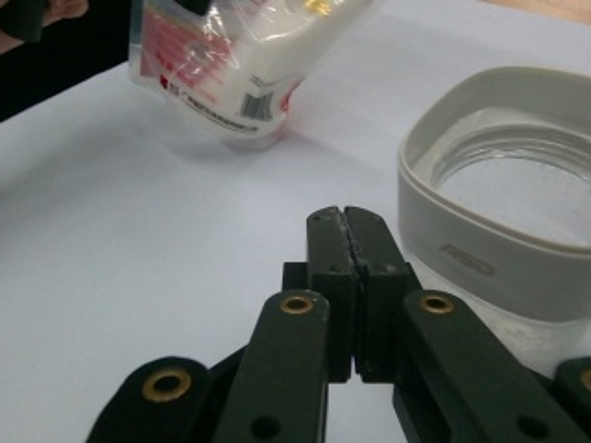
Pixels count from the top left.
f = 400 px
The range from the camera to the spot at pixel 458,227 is 11.1 cm.
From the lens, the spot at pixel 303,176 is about 28.2 cm away.
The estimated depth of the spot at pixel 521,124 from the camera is 14.6 cm.
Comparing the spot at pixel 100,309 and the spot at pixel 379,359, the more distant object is the spot at pixel 100,309.
